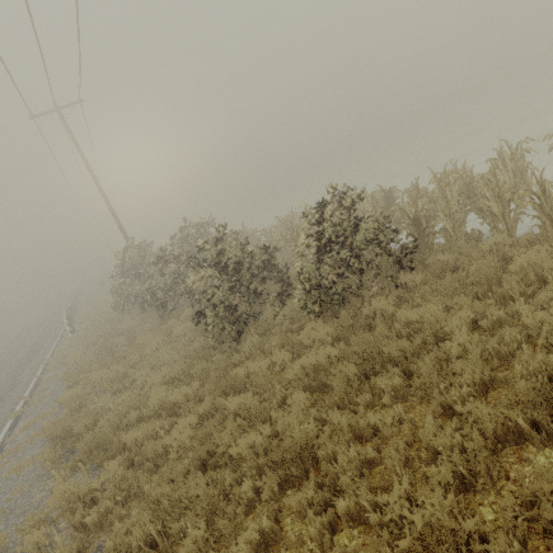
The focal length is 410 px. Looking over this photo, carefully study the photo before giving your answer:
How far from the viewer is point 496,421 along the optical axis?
16.4 feet

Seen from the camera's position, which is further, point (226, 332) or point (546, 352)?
point (226, 332)

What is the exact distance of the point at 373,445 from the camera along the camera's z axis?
5403 mm

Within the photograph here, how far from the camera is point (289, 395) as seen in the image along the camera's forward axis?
6920 mm

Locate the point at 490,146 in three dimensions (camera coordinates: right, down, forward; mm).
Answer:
(11473, -6969, 20693)

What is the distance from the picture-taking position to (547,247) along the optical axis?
7077mm

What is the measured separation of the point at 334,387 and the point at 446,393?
1677 mm

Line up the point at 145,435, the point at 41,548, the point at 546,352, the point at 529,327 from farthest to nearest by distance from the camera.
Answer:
1. the point at 145,435
2. the point at 41,548
3. the point at 529,327
4. the point at 546,352

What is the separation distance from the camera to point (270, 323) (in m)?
11.0

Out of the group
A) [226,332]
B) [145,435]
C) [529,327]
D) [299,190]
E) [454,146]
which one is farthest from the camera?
[299,190]

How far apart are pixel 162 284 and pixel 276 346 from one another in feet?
29.6

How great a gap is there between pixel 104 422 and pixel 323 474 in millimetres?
6132

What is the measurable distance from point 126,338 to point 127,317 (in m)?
4.82

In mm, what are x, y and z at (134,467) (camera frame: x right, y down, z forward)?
(-2691, 3597, 8294)

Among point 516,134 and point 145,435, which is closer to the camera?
point 145,435

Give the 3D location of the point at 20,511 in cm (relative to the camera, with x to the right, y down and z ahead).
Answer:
(-497, 455, 870)

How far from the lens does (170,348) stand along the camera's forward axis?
1398cm

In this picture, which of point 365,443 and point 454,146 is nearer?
point 365,443

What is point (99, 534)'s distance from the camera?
675 centimetres
